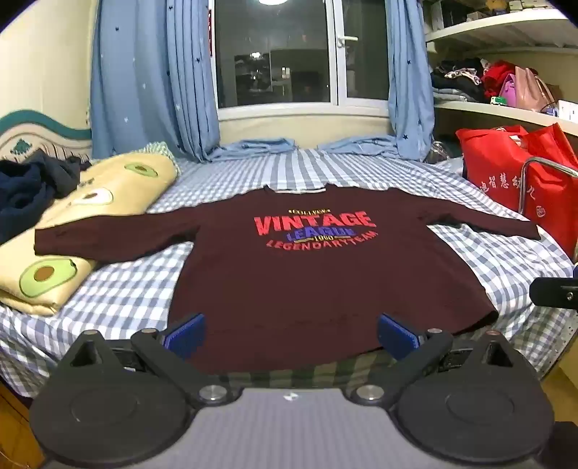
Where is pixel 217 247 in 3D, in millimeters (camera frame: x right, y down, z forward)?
(-154, -5, 542)

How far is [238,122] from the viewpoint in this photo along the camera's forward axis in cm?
155.9

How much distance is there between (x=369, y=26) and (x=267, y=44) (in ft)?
2.410

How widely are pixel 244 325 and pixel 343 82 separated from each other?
5.799 ft

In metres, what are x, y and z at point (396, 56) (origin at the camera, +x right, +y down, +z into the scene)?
(0.634, -1.181, 1.224)

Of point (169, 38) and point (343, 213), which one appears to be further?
point (169, 38)

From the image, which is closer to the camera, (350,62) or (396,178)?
(396,178)

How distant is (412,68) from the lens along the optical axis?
4.013 feet

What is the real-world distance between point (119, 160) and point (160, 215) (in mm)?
461

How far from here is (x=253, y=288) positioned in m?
0.428

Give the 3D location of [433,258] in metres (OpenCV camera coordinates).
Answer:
(0.270, 0.016, 0.461)

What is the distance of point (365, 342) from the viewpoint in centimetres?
31.7

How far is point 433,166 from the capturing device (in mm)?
1194

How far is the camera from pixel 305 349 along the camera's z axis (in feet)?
1.053

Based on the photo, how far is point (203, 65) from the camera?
1.220 meters

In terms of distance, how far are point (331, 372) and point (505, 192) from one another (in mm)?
827

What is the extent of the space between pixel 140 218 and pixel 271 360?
532 mm

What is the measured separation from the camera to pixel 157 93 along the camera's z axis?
4.214ft

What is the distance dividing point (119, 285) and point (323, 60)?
5.989 feet

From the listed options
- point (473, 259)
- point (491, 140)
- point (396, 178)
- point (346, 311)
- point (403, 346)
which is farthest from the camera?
point (396, 178)

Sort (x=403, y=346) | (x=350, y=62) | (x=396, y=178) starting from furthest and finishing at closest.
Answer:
(x=350, y=62)
(x=396, y=178)
(x=403, y=346)

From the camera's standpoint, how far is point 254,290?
0.423 metres
